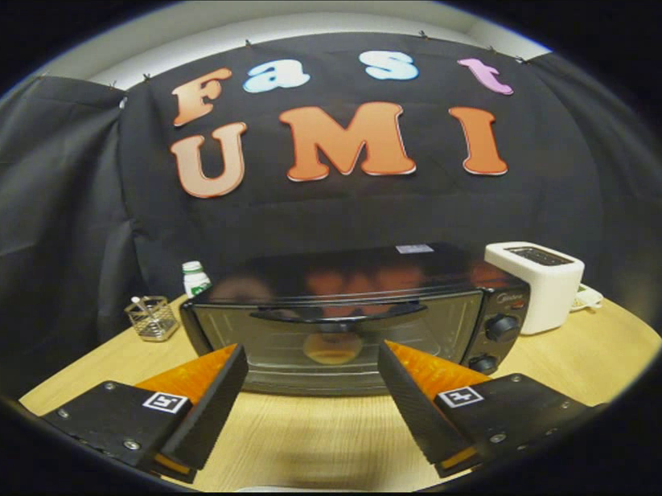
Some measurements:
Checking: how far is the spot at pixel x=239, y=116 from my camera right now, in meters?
0.688 m
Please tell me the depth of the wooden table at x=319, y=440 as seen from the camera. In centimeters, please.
21.1 cm
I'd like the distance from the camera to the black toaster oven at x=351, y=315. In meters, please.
0.224 m
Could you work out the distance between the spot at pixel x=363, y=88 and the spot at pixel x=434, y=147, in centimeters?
28.4 cm
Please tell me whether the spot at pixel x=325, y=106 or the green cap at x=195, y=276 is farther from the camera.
the spot at pixel x=325, y=106
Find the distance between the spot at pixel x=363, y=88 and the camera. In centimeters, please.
63.0 cm
